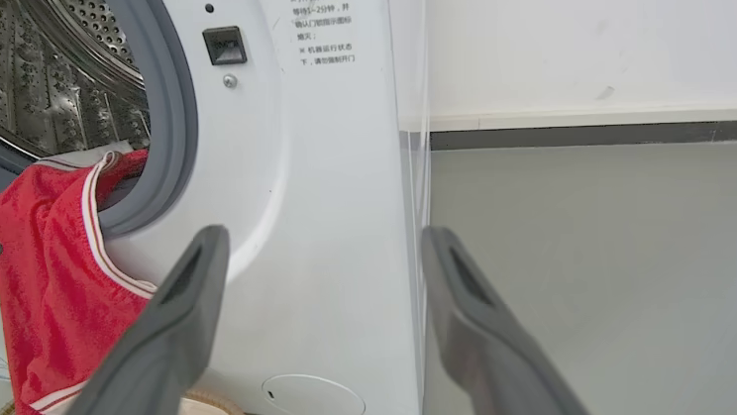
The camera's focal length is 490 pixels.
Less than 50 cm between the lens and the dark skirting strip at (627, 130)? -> no
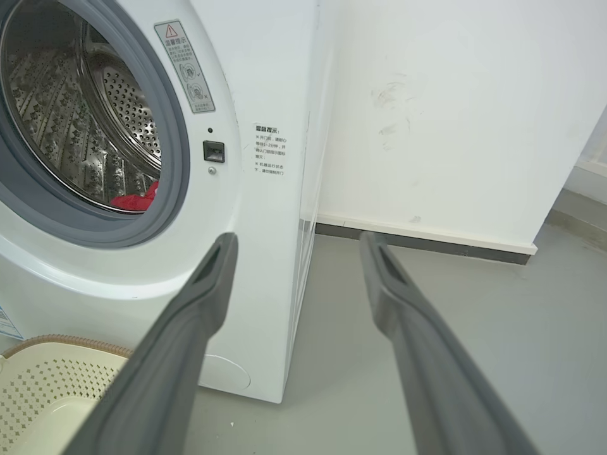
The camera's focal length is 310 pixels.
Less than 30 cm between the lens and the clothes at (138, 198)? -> no
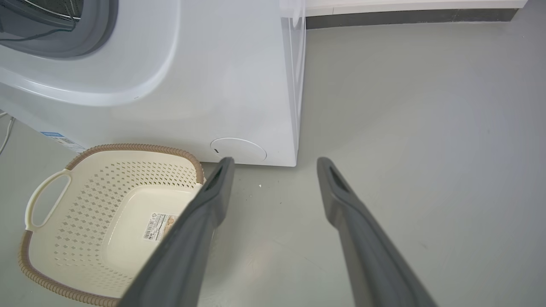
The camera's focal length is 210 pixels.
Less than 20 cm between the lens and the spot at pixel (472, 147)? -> no
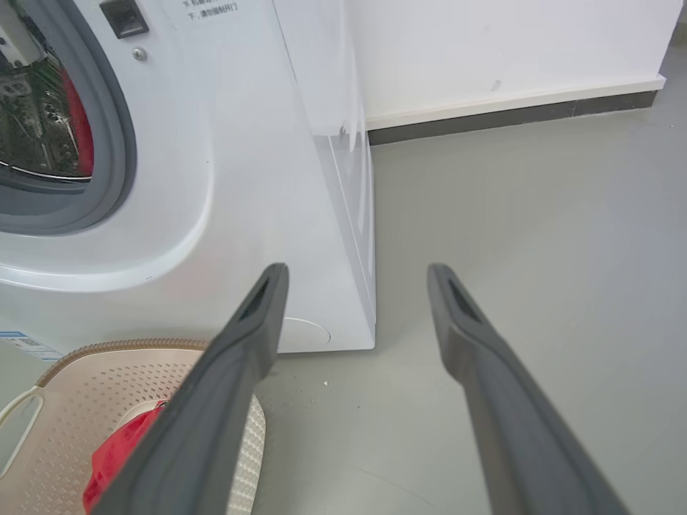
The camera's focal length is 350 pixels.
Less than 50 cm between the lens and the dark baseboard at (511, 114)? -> no
